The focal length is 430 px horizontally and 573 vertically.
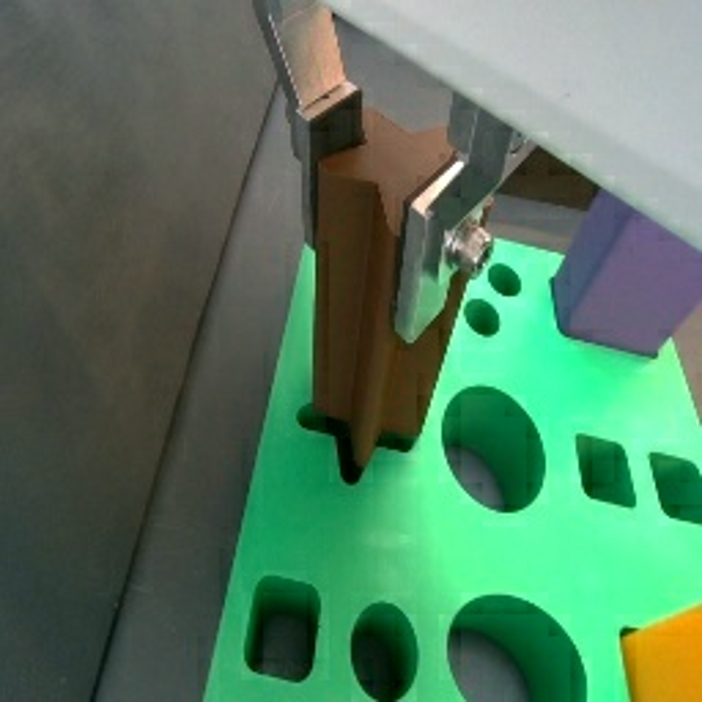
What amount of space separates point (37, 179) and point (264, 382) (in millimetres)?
144

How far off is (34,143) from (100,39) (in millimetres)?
81

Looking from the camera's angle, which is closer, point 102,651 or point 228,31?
point 102,651

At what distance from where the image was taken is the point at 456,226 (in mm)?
108

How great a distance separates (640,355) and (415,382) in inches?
6.55

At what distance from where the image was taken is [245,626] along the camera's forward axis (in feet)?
0.542

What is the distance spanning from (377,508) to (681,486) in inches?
6.60

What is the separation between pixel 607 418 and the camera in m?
0.228

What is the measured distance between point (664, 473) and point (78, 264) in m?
0.321

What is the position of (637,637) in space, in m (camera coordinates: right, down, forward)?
(0.118, 0.085, 0.170)

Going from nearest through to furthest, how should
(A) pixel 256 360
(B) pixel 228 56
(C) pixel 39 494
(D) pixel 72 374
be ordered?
(C) pixel 39 494 < (D) pixel 72 374 < (A) pixel 256 360 < (B) pixel 228 56

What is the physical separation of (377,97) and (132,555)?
0.390 m

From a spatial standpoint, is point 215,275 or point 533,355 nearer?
point 533,355

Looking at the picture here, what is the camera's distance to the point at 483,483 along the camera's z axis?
0.834 ft

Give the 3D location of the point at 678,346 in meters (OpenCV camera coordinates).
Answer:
(0.259, -0.004, 0.328)

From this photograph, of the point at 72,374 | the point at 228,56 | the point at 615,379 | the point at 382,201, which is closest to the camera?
the point at 382,201

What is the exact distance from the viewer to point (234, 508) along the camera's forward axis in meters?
0.235

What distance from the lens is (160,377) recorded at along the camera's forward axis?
24.8cm

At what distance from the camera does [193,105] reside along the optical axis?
12.54 inches

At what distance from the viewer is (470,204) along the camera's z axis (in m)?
0.107

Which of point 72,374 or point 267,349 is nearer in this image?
point 72,374

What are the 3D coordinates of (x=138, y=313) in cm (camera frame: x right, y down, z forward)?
(-11.7, -1.7, 24.5)

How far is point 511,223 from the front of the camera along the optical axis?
37.7 centimetres
